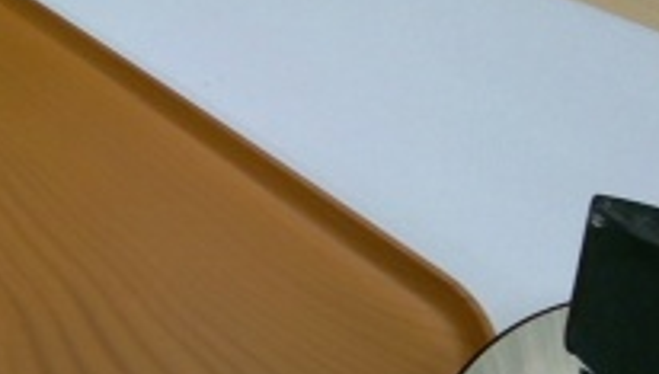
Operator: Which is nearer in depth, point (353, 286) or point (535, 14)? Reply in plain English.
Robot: Looking at point (353, 286) and point (535, 14), what sits nearer the lens is point (353, 286).
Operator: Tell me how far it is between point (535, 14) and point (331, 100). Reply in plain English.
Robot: The distance separating point (535, 14) and point (331, 100) is roughly 14.0 cm.
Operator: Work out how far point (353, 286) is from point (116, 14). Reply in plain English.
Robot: The distance from point (353, 286) to point (116, 14) is 21.4 cm.
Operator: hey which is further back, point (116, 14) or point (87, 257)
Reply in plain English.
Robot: Of point (116, 14) and point (87, 257), the one farther from the camera is point (116, 14).
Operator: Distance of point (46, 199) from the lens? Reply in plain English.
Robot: From the lens, point (46, 199) is about 25.5 cm away.
